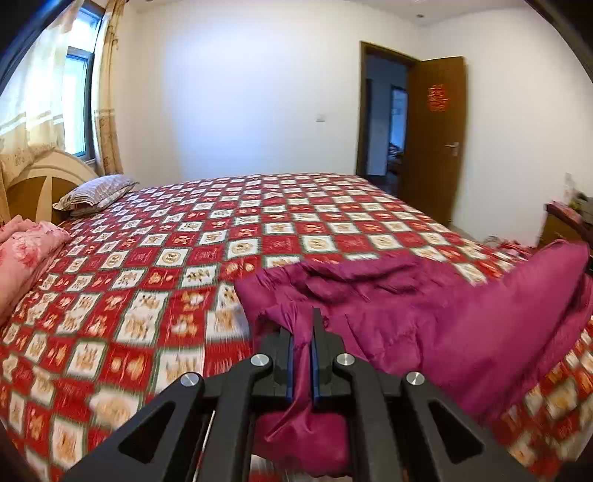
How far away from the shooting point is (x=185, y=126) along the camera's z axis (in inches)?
69.73

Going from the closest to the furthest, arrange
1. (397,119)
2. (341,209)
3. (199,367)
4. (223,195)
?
1. (199,367)
2. (341,209)
3. (223,195)
4. (397,119)

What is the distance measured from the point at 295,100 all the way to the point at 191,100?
3.411 ft

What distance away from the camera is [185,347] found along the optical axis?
30.1cm

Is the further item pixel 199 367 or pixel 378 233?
pixel 378 233

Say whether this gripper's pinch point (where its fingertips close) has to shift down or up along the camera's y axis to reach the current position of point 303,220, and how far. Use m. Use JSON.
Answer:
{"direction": "up", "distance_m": 0.144}

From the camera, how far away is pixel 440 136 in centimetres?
189.0

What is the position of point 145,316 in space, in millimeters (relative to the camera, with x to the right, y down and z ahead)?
(-283, 112, 342)

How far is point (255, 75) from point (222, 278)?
7.208 feet

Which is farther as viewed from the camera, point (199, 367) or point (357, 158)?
point (357, 158)

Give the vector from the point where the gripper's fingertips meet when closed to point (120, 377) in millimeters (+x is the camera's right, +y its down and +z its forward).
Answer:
(-260, 144, 89)

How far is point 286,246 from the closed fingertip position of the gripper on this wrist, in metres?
0.442

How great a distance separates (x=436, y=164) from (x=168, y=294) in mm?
2699

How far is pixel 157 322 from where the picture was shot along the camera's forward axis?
336 mm

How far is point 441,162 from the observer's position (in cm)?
199.7

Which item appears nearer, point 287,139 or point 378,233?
point 378,233

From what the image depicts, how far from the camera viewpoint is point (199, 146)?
75.25 inches

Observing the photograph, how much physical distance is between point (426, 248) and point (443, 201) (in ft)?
6.738

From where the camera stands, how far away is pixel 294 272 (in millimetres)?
372

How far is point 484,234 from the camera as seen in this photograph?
1.662 metres

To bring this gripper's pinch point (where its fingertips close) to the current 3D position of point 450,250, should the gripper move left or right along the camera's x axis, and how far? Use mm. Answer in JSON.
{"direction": "right", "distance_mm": 452}

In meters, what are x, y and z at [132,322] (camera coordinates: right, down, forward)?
(-0.302, 0.122, 0.321)

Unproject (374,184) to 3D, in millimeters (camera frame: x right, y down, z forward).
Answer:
(1501, -1409, 4196)

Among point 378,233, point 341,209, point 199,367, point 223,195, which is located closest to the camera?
point 199,367

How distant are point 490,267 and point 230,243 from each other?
737 mm

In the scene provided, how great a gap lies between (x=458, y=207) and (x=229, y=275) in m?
2.458

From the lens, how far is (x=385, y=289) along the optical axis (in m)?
0.363
